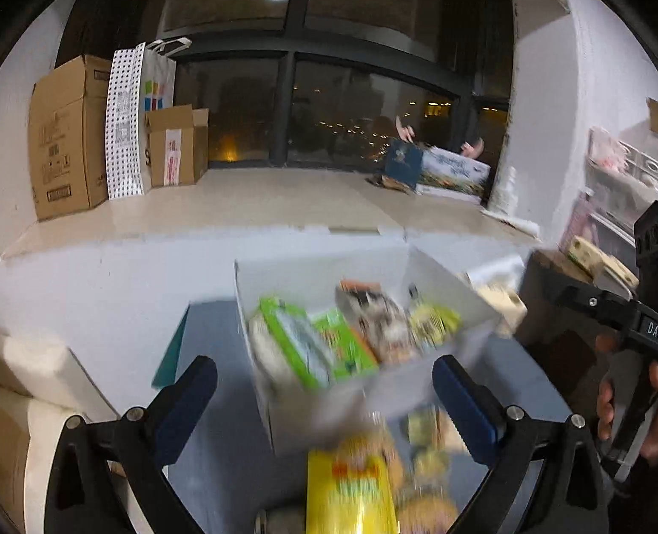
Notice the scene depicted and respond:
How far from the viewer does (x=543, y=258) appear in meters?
0.548

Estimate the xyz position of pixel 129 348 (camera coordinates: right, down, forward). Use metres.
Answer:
(-0.425, 0.166, 0.417)

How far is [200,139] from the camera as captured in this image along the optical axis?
607 millimetres

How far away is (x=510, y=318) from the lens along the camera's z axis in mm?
383

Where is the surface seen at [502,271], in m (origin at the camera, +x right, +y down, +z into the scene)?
(0.292, 0.004, 0.372)

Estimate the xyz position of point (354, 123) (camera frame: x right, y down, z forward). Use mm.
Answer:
(94, -523, 849)

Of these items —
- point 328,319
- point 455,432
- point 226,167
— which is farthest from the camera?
point 226,167

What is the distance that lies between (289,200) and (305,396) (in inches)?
16.80

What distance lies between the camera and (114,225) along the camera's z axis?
13.82 inches

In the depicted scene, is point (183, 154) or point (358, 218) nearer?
point (358, 218)

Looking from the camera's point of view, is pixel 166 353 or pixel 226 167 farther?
pixel 226 167

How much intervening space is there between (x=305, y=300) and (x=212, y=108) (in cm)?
75.2

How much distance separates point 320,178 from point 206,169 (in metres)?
0.375

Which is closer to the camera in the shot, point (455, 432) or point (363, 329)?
point (455, 432)

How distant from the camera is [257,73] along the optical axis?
672 mm

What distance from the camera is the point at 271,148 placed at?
820 mm

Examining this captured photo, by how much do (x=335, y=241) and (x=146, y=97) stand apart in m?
0.620

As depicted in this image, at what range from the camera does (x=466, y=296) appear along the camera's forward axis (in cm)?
32.4

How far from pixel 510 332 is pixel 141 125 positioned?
3.043ft

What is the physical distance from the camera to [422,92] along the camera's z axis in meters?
0.825

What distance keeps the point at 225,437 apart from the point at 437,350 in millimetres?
236

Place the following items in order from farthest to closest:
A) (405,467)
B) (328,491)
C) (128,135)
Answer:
(128,135), (405,467), (328,491)

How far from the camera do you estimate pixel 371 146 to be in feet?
2.976
